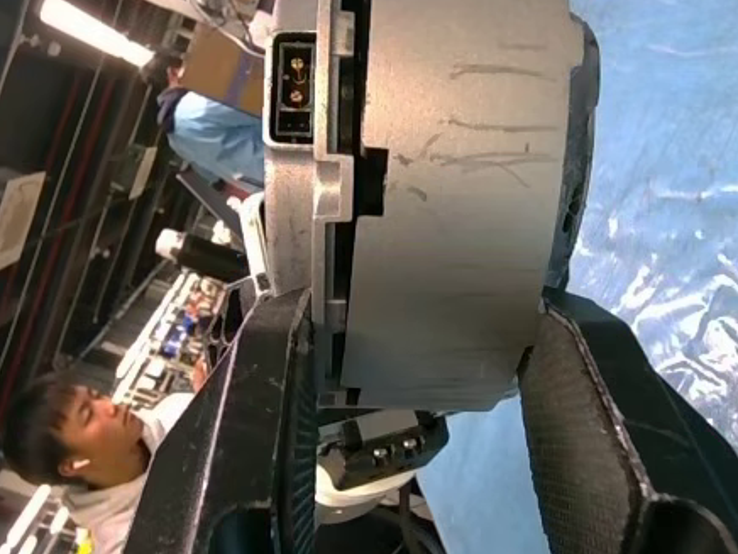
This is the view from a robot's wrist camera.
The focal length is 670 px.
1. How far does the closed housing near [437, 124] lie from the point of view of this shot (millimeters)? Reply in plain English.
From where the picture was taken, the closed housing near [437, 124] is about 83 millimeters away.
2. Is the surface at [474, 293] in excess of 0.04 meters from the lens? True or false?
true
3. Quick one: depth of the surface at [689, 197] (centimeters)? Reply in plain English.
Seen from the camera, the surface at [689, 197] lies at a depth of 29.4 centimeters.
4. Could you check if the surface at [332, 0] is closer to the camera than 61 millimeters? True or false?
false
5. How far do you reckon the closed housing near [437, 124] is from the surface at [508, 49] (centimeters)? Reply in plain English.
The closed housing near [437, 124] and the surface at [508, 49] sit about 1.4 centimeters from each other.
